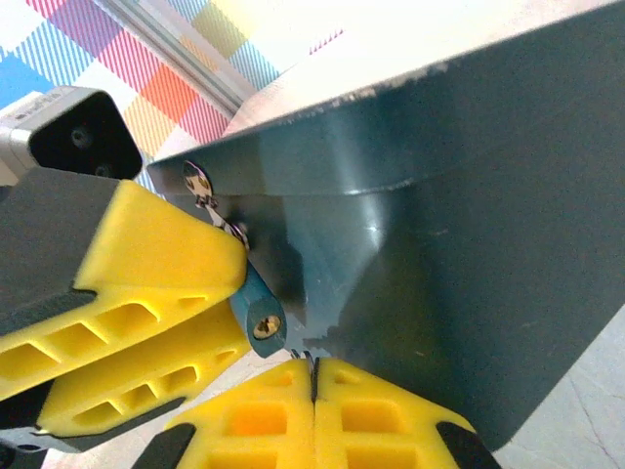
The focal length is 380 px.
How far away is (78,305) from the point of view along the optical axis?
8.0 cm

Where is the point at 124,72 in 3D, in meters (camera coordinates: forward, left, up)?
(0.717, 0.345, 0.307)

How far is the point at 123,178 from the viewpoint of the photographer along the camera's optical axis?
17.4 cm

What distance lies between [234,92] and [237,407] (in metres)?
0.825

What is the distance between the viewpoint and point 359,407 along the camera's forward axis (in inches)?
2.83

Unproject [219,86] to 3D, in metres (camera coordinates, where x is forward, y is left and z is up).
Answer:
(0.802, 0.186, 0.313)

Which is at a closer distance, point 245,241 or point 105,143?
point 245,241

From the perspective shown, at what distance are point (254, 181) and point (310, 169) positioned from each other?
2.5cm

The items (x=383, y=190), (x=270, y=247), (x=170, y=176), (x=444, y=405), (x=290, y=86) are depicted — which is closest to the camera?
(x=383, y=190)

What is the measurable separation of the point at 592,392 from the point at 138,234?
0.144 m

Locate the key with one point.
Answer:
[312,361]

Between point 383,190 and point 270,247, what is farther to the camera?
point 270,247

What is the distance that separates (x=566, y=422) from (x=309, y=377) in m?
0.098

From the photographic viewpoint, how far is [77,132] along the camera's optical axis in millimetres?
150

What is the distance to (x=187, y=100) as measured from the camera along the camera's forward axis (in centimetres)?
79.1

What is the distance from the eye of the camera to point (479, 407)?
0.081 metres

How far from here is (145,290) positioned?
85 mm

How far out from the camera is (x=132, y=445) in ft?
1.038
